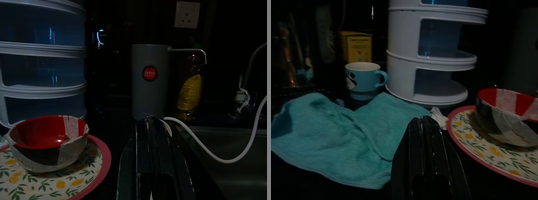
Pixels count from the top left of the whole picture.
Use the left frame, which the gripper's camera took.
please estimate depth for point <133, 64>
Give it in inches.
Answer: 20.3 inches
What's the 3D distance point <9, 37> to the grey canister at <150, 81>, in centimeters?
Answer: 36.9 centimeters
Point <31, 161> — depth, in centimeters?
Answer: 24.0 centimeters
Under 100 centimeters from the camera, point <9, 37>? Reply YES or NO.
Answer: YES
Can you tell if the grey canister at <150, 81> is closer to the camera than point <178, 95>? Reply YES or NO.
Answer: YES
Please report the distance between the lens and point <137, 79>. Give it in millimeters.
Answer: 508 millimeters
